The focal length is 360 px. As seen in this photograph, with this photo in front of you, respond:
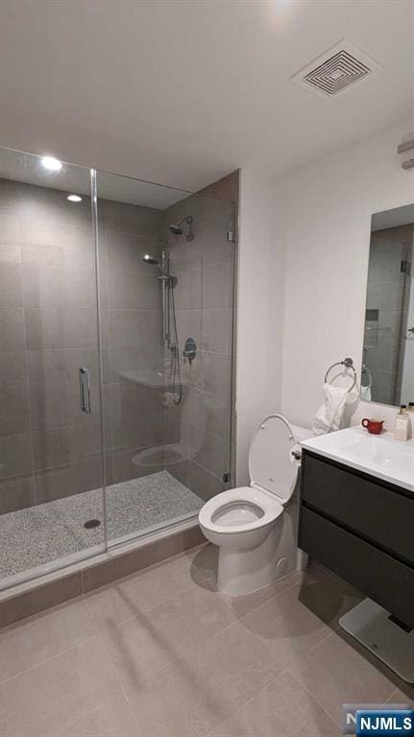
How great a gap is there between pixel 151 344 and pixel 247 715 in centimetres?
219

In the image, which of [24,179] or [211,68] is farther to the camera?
[24,179]

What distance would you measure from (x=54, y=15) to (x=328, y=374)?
78.4 inches

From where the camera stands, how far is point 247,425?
250 cm

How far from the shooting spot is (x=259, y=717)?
134cm

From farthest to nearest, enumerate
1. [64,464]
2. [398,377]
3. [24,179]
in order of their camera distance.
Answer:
[64,464] → [24,179] → [398,377]

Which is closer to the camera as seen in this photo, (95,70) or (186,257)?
(95,70)

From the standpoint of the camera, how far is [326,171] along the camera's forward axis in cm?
210

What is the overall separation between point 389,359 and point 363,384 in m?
0.20

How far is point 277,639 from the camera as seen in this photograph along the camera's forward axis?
1.67m

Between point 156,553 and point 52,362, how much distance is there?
60.1 inches

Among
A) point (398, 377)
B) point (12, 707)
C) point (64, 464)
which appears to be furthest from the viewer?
point (64, 464)

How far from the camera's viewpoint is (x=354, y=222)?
197 centimetres

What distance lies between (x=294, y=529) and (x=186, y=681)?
916 mm

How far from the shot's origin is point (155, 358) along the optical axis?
284cm

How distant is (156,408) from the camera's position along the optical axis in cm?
296

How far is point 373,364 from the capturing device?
6.32 feet

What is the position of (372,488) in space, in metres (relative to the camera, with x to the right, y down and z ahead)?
(0.65, 0.47, 1.40)

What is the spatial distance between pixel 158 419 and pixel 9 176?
78.9 inches

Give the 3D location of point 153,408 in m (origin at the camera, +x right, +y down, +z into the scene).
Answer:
(-0.45, 0.33, 2.95)

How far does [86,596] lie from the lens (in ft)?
6.31

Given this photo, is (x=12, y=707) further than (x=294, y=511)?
No

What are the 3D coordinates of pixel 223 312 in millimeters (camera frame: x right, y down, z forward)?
(114, -393, 2490)
